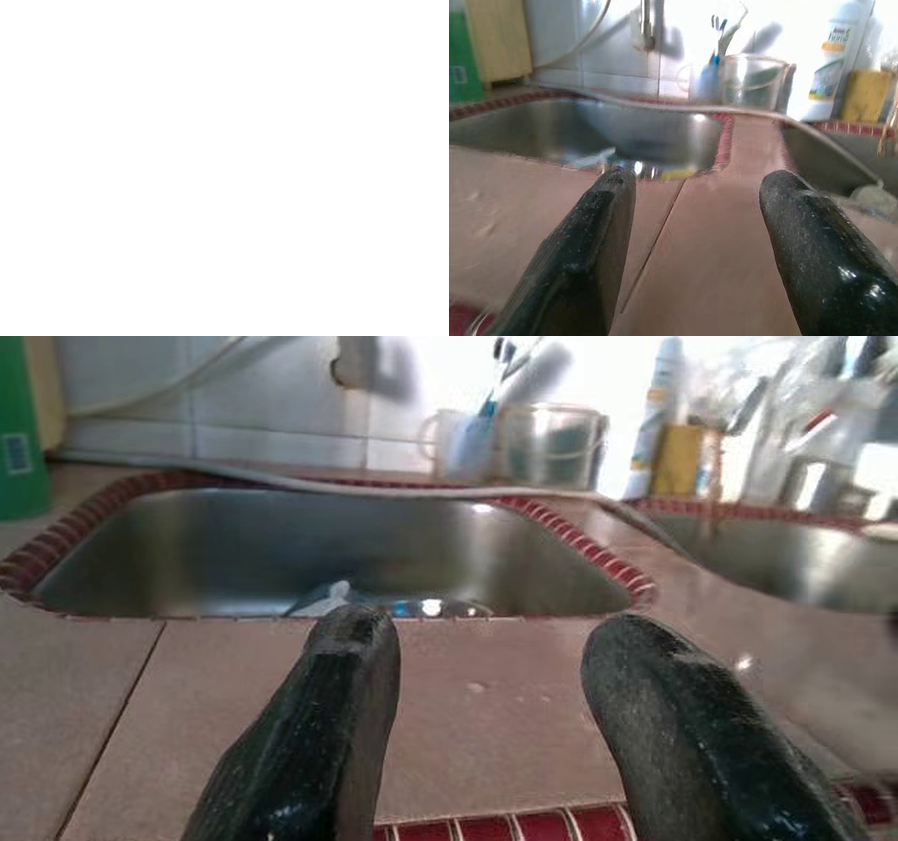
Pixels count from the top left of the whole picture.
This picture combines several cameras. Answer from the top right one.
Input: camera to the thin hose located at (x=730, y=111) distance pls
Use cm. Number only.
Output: 50.6
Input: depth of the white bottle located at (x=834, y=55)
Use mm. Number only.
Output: 450
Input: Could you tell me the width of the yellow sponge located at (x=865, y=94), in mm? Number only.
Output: 68
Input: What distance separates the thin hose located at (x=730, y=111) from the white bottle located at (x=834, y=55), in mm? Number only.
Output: 185
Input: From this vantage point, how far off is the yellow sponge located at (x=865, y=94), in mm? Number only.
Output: 505
